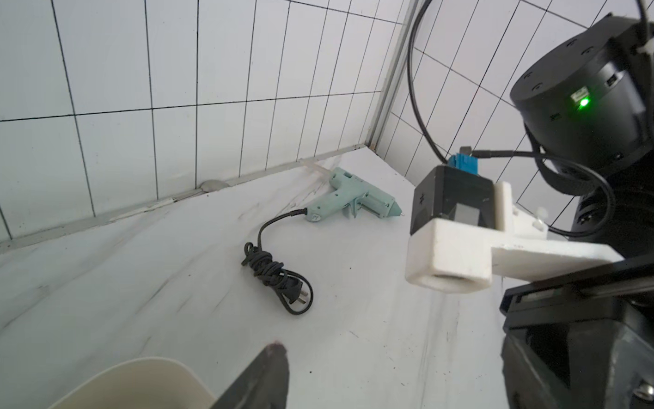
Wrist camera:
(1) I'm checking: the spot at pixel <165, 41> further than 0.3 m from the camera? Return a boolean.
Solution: True
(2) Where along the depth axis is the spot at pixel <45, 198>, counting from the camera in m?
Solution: 0.450
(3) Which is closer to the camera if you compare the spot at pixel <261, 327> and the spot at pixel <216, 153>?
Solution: spot at pixel <261, 327>
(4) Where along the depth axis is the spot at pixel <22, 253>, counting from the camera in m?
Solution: 0.426
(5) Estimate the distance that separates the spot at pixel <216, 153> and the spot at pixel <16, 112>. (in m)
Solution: 0.234
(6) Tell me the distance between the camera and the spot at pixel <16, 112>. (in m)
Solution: 0.381
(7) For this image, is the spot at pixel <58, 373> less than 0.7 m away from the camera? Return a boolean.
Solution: True
